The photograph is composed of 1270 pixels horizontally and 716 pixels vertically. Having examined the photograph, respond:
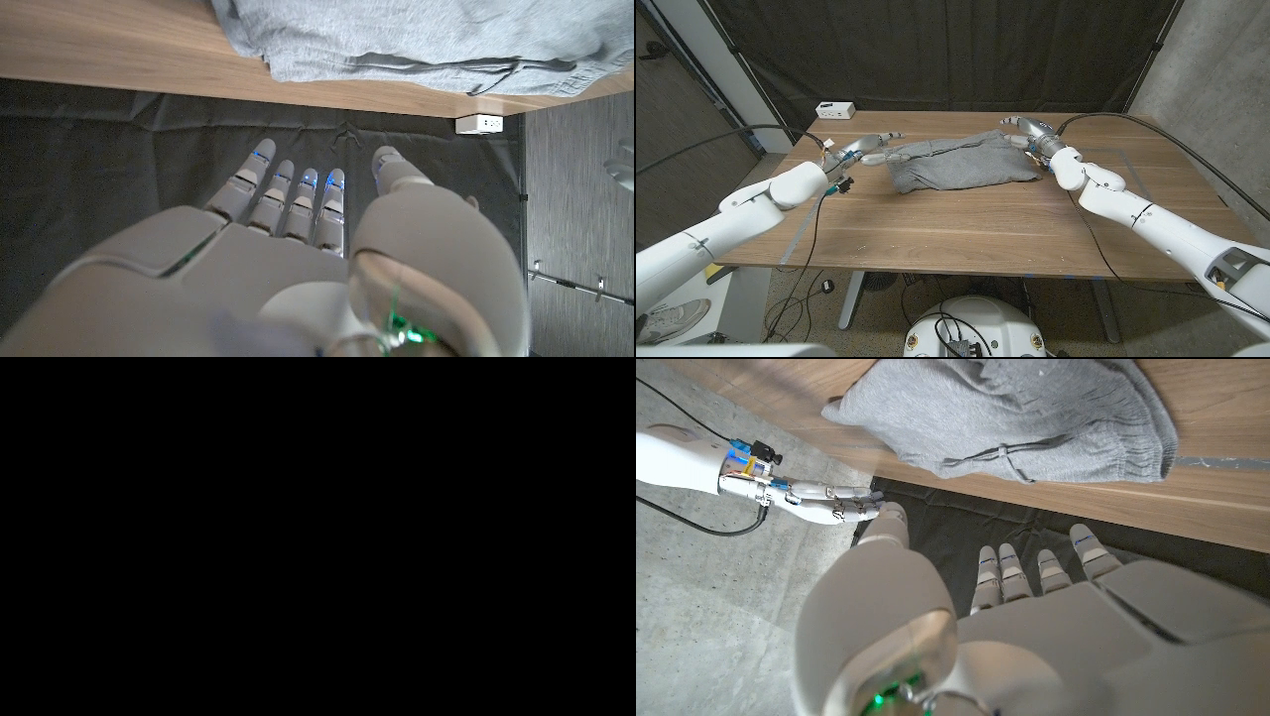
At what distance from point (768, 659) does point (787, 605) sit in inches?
10.08

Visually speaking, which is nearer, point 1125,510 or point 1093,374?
point 1093,374

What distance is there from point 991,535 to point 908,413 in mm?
390

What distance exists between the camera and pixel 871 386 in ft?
0.945

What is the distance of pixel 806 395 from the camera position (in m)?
0.451

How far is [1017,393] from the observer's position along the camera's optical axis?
0.198 metres

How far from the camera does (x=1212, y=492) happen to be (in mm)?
269

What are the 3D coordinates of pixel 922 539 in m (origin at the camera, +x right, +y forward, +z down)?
(-0.108, 0.777, -0.029)

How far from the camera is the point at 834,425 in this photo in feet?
1.860

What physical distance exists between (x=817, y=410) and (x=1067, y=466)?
0.544 meters

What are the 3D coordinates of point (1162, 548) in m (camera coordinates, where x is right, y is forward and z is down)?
(0.409, 0.430, 0.002)

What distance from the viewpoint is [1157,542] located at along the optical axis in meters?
0.435

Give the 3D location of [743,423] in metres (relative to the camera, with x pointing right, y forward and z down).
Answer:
(-0.695, 0.728, -0.376)

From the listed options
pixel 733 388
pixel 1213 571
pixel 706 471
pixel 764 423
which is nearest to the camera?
pixel 706 471

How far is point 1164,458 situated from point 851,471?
3.572ft

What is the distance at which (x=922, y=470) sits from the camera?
655 mm

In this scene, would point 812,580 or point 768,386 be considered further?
point 812,580

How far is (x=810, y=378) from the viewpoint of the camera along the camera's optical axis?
14.91 inches

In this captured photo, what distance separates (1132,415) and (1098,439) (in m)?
0.036

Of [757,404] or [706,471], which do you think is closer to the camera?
[706,471]

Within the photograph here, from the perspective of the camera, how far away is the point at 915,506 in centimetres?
83.9

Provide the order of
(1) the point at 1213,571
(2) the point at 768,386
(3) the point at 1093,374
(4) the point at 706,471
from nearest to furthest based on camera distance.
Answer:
(3) the point at 1093,374
(4) the point at 706,471
(1) the point at 1213,571
(2) the point at 768,386

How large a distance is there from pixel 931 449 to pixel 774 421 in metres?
0.679
